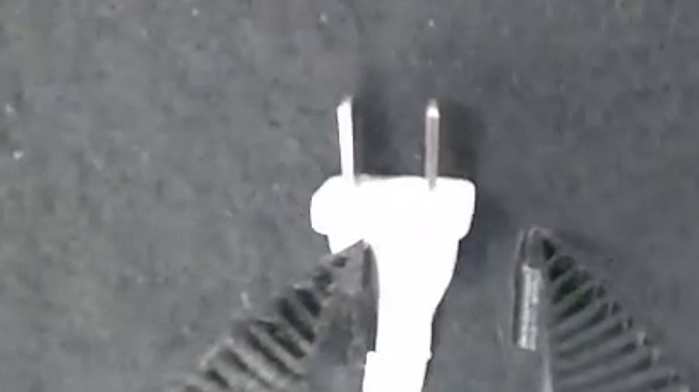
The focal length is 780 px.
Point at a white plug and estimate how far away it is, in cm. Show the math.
Pixel: (412, 219)
Endpoints: (311, 226), (455, 267)
Apparent size = √((455 − 311)² + (267 − 226)²) = 150 px
Physical size ≈ 2.3 cm
Distance = focal length × physical size ÷ apparent size = 780 × 2.3 ÷ 150 = 12.0 cm
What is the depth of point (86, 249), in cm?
11.9
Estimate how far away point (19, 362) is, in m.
0.124
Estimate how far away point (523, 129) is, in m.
0.114
